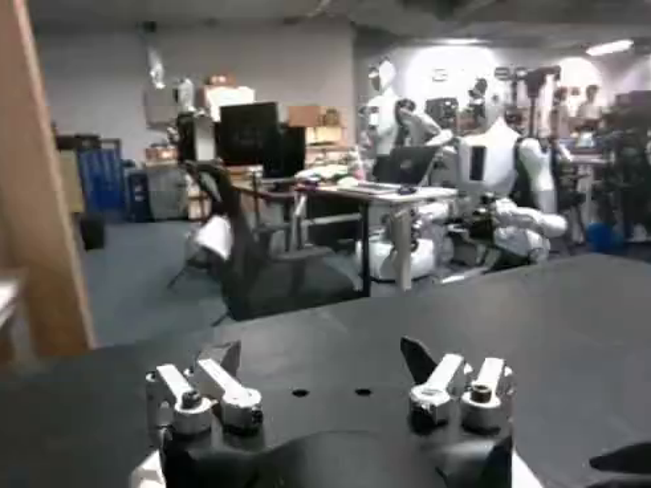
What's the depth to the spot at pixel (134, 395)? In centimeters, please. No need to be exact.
48 centimeters
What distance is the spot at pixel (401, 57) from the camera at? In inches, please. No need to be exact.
242 inches
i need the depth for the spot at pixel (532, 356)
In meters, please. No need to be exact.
0.52 meters
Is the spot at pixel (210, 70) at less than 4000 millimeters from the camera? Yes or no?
no
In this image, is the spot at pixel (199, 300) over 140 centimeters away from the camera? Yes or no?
yes
